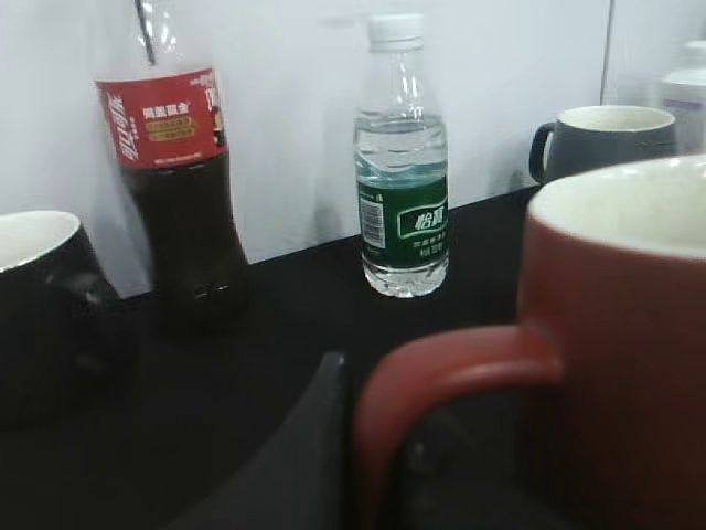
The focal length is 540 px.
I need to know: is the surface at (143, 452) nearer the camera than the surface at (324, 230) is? Yes.
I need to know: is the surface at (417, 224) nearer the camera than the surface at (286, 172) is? Yes.
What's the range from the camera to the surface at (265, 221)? 0.409 meters.
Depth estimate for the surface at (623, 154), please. 0.388 meters.
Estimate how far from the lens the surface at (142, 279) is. 0.387 meters.
